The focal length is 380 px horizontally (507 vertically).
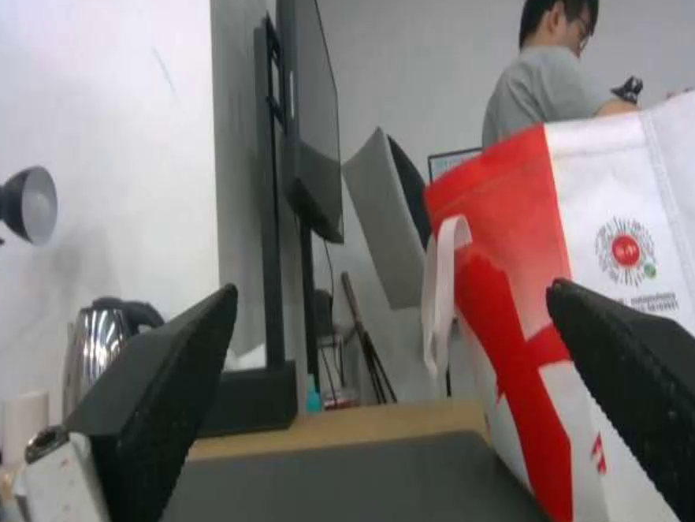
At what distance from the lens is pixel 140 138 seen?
3.209 ft

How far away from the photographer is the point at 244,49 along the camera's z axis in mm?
1191

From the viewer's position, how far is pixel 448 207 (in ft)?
1.33

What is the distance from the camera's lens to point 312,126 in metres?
1.13

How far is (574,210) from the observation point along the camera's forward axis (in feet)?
1.12

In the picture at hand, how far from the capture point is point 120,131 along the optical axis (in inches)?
38.69

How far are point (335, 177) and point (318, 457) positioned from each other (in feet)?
3.53

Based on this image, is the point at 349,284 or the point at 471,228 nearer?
the point at 471,228

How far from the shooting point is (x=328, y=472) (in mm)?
559

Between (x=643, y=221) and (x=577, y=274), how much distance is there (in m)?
0.07

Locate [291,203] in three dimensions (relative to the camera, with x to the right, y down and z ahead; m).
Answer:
(-0.150, -0.117, 1.056)

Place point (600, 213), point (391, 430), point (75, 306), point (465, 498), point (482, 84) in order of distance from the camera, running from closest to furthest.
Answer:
point (600, 213), point (465, 498), point (391, 430), point (75, 306), point (482, 84)

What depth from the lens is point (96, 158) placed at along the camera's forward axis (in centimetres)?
98.7

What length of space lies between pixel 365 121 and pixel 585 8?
2.00m

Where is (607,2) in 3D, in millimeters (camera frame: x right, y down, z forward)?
(2099, -1566, 2963)

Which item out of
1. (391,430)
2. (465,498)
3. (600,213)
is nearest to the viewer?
(600,213)

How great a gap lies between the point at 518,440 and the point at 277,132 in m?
1.02

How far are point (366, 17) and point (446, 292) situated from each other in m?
3.20

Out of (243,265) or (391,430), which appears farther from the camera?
(243,265)

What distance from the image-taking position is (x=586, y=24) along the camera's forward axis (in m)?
1.24

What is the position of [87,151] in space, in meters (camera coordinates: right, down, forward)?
(-0.660, -0.209, 0.989)

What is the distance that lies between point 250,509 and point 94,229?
784mm

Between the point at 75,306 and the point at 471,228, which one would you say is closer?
the point at 471,228
